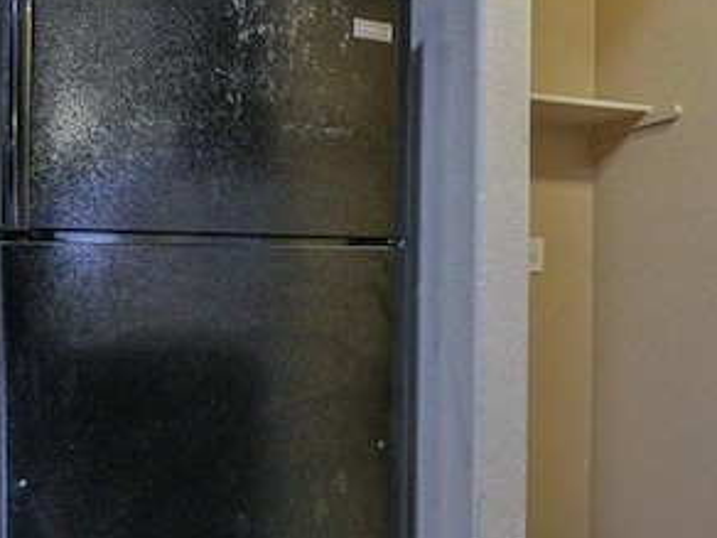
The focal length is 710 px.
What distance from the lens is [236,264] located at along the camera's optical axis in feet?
4.16

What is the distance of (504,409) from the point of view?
1.29 meters

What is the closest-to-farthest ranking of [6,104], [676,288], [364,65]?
[6,104]
[364,65]
[676,288]

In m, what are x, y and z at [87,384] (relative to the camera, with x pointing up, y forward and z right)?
(-0.19, 1.18, -0.43)

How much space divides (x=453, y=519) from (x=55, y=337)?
2.57 ft

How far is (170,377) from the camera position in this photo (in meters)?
1.23

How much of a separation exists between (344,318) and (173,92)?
19.8 inches

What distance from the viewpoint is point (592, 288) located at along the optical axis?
251 centimetres

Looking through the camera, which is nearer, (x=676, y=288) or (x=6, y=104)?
(x=6, y=104)

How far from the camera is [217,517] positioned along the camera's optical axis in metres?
1.26

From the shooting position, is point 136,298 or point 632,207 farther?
point 632,207

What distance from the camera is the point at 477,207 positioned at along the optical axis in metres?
1.26

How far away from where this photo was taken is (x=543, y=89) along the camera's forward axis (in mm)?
2438

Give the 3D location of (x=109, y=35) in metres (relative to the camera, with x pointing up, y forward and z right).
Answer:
(0.38, 1.18, -0.40)

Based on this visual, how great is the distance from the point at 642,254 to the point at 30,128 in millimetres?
1842

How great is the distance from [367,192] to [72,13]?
57 cm

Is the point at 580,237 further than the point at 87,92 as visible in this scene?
Yes

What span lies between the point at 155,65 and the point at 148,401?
22.2 inches

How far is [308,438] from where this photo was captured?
132cm

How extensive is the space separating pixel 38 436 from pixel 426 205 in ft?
2.67

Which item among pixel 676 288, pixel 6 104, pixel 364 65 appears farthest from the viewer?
pixel 676 288

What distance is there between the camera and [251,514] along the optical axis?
1286 millimetres

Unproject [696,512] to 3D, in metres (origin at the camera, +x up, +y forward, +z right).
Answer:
(-0.73, 2.07, 1.02)
